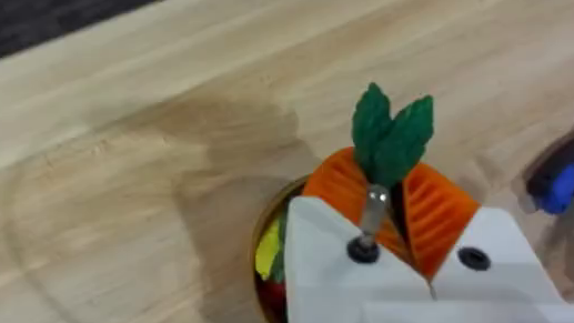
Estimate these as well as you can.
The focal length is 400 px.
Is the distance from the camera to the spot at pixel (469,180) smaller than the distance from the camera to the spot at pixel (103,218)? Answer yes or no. No
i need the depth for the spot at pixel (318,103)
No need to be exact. 16 in
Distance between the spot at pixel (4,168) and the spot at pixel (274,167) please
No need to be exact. 9 in
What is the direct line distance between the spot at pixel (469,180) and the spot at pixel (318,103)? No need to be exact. 7 in
